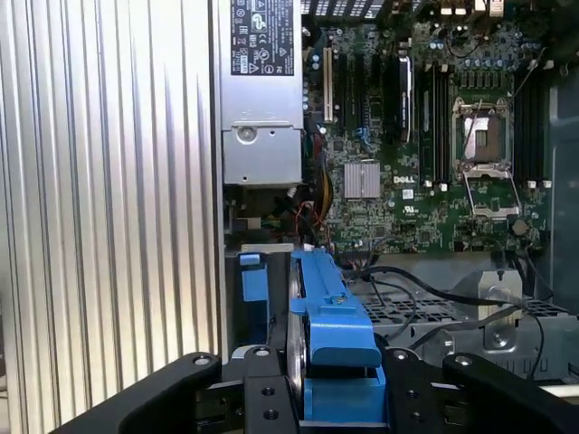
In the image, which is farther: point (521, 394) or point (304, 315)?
point (304, 315)

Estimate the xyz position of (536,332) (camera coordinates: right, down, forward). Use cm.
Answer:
(26.6, 11.9, 38.1)

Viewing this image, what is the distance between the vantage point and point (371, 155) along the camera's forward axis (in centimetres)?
44.7

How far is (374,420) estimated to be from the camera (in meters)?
0.096

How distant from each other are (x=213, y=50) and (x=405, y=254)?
0.332 m

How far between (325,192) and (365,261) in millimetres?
128

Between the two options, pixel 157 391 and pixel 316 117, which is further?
pixel 316 117

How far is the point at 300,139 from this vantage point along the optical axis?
29.8 centimetres

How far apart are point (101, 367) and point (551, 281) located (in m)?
0.597

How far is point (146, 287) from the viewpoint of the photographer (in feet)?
1.518

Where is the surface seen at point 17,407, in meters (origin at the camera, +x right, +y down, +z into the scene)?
(-0.340, 0.233, 0.445)

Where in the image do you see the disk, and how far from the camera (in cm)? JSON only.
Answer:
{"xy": [313, 298], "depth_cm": 12.5}

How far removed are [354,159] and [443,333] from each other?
0.223m

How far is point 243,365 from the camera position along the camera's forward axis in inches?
4.29

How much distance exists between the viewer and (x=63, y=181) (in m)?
0.458

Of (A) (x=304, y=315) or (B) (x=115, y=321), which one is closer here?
(A) (x=304, y=315)

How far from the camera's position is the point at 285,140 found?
0.964ft

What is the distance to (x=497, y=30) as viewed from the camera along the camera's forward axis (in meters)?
0.445
